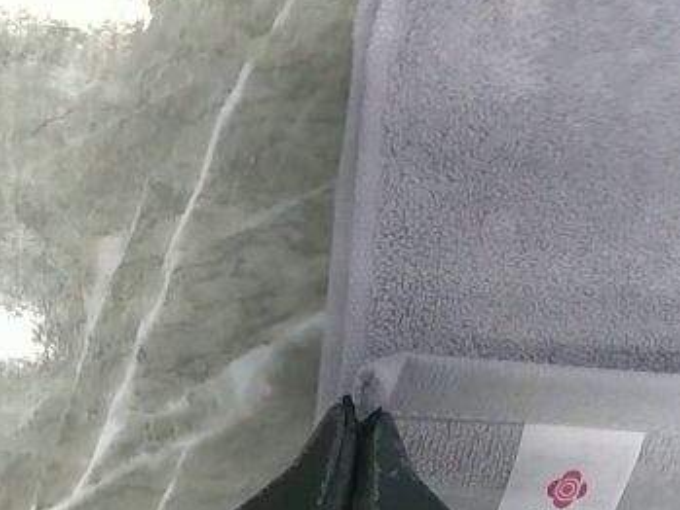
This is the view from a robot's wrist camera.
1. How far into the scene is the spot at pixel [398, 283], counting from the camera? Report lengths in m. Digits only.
0.18
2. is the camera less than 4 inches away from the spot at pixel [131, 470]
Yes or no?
No
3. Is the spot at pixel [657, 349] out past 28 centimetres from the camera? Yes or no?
No
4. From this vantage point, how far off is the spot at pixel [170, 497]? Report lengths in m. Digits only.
0.19
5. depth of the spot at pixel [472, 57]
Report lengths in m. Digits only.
0.18
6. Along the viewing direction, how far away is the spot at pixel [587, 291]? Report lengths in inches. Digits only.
8
